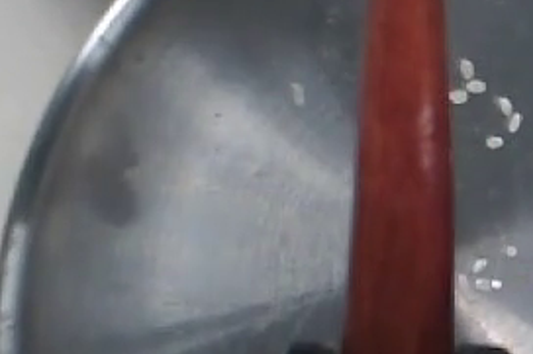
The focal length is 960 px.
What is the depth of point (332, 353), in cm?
11.2
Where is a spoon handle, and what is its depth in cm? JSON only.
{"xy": [400, 319], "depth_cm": 10.5}
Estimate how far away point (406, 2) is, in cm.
10.7
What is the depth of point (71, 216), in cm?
17.8
